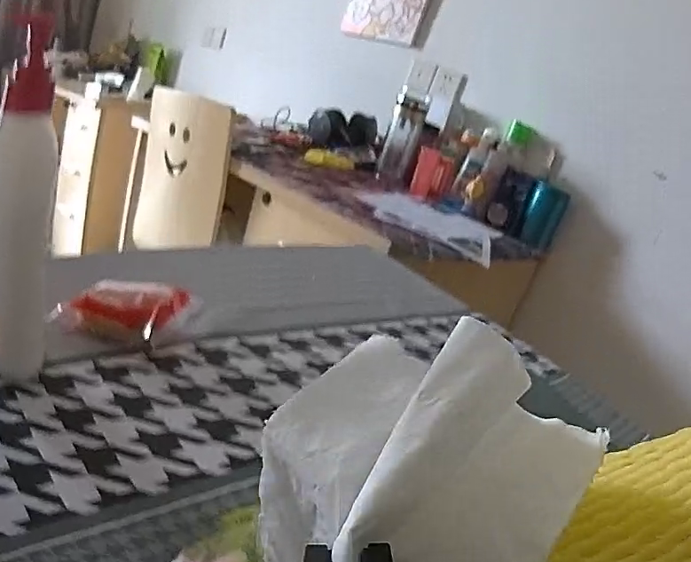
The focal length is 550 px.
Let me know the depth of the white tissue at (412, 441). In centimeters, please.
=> 11.6 cm.
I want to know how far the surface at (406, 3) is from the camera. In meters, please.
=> 1.415 m.
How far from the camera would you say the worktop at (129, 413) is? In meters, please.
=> 0.272 m.
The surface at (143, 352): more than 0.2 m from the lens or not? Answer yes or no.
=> Yes.
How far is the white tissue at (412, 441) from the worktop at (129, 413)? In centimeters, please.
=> 20.7 cm.
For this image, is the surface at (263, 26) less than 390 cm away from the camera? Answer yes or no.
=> Yes.
